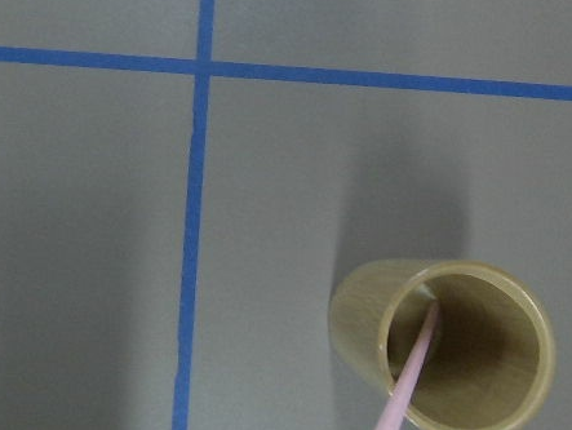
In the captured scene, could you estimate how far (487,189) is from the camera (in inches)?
16.18

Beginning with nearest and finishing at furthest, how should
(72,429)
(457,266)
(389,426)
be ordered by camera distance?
(389,426), (457,266), (72,429)

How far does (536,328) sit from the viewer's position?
0.913ft

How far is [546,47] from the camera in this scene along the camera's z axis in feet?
1.380

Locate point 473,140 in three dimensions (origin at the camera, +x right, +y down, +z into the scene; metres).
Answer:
(0.127, -0.051, 0.412)

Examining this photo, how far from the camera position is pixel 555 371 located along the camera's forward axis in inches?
16.04

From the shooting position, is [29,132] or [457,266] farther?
[29,132]

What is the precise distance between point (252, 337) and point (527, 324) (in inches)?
6.84

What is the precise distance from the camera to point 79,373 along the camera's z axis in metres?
0.380

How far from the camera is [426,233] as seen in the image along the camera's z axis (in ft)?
1.331

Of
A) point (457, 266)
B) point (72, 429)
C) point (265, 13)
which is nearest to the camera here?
point (457, 266)

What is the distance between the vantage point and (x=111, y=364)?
38.2 centimetres

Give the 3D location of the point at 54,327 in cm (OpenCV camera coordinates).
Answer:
(-15.0, 7.3, 38.1)

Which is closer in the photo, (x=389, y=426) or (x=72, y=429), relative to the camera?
(x=389, y=426)

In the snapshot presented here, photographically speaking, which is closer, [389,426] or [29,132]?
[389,426]

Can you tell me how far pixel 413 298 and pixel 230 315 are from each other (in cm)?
12.1

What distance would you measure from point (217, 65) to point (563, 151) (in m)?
0.243

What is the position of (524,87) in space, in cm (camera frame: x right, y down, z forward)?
(16.3, -8.8, 41.8)

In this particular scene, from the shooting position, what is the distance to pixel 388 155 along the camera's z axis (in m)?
0.407

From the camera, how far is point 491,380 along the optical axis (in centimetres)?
31.5

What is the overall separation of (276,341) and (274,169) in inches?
4.48

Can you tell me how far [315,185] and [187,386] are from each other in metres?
0.157

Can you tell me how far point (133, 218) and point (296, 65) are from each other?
0.150 m
